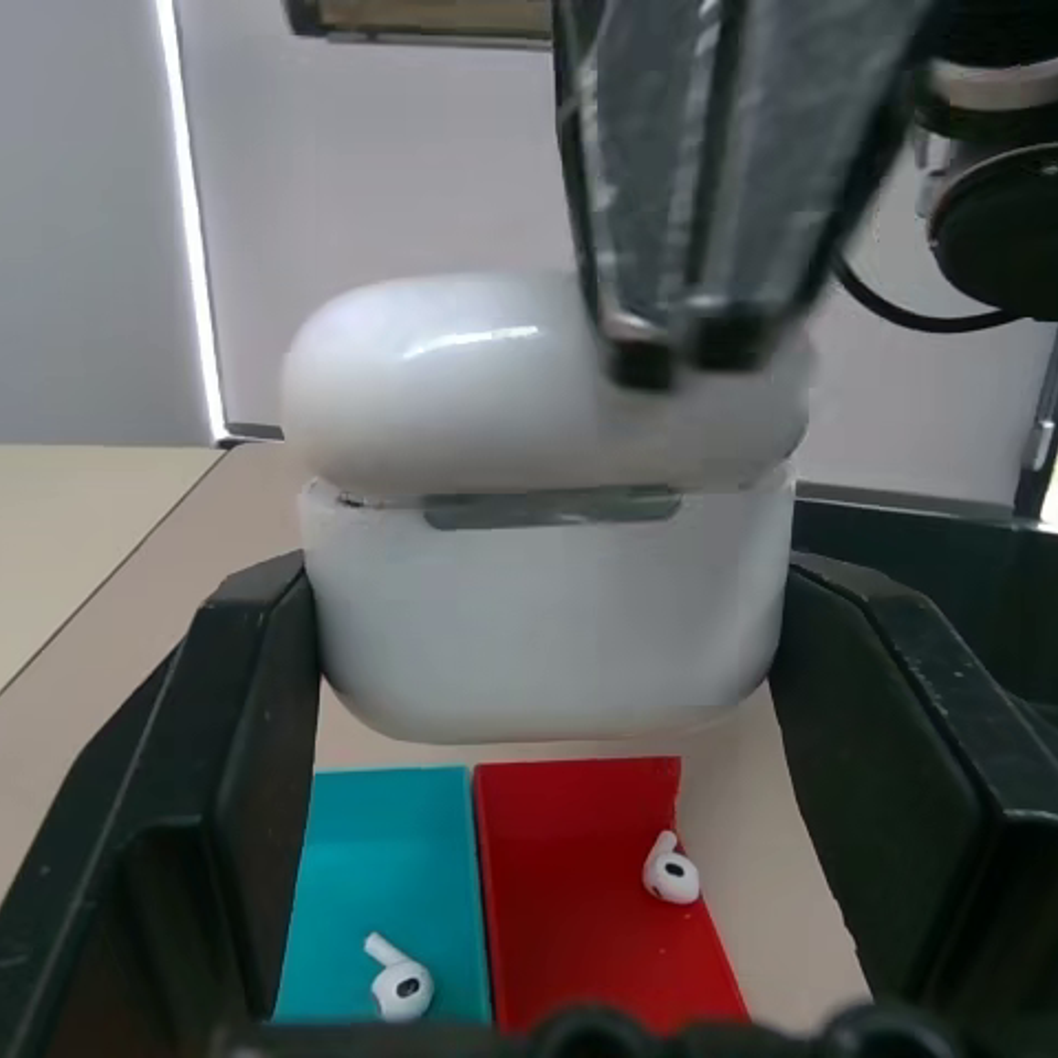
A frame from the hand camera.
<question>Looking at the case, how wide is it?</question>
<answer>47 mm</answer>
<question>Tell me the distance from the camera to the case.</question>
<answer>82 mm</answer>
